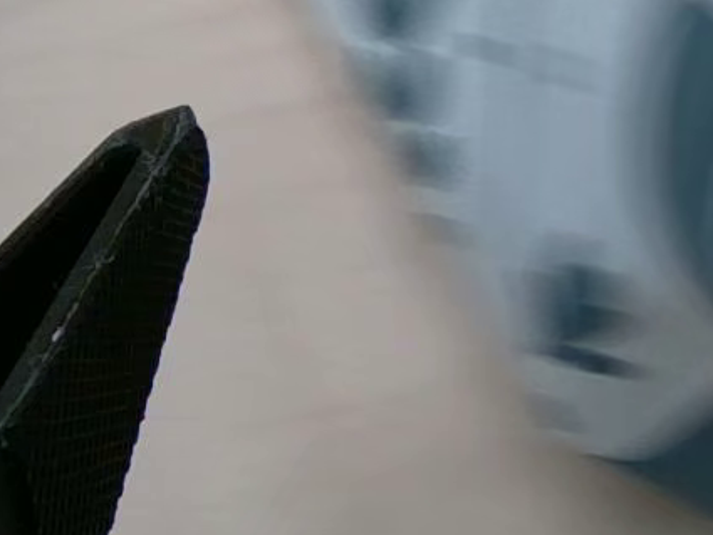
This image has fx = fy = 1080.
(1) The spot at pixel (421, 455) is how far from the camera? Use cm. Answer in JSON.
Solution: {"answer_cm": 16.8}
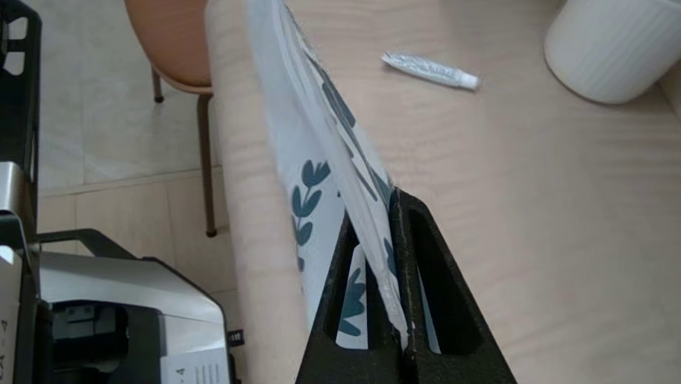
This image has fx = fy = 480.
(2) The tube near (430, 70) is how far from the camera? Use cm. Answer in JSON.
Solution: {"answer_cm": 36.7}
